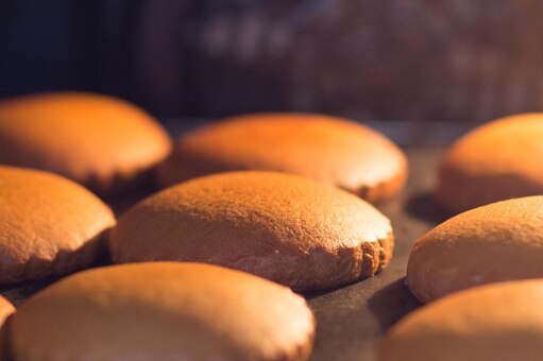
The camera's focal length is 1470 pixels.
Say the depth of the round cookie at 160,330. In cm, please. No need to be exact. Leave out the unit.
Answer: 38
